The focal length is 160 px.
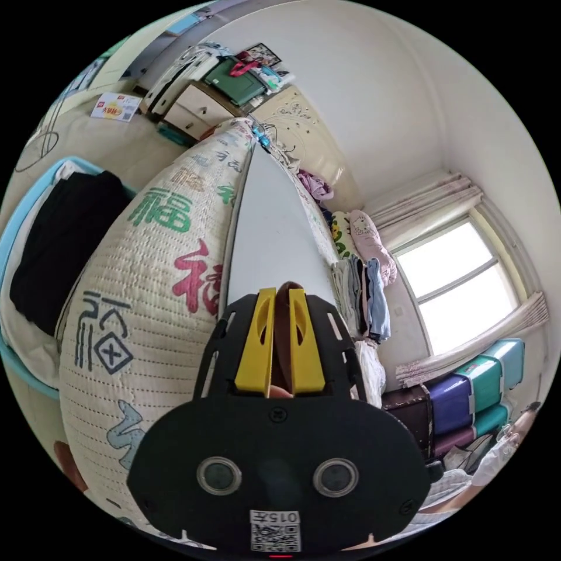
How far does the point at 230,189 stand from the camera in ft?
1.126

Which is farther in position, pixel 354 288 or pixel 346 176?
pixel 346 176

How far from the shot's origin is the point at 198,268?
0.634 ft

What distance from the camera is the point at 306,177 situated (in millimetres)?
1521

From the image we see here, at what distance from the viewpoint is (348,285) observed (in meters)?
0.739

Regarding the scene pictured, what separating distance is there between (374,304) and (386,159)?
6.937ft

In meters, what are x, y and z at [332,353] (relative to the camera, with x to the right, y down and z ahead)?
(0.023, 0.032, 0.072)

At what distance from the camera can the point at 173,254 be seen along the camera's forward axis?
0.549 feet

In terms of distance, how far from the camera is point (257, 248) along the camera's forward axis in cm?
30.2

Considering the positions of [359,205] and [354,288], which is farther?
[359,205]

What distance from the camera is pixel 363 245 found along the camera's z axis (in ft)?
4.532

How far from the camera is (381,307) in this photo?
0.690 m

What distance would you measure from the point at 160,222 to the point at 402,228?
89.36 inches

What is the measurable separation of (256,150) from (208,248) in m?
0.823

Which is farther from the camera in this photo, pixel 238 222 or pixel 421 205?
pixel 421 205

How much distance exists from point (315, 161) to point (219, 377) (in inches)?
81.77

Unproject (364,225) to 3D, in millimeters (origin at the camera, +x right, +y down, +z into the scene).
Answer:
(794, -582, 1428)

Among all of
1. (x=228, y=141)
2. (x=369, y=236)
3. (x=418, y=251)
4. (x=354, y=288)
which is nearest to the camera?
(x=228, y=141)

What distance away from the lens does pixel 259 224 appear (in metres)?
0.346

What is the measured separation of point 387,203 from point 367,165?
0.603m

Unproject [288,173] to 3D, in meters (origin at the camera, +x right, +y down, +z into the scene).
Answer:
(0.042, -0.909, 1.148)

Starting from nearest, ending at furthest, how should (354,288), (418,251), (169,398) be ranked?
1. (169,398)
2. (354,288)
3. (418,251)

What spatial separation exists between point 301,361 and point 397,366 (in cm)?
183.3
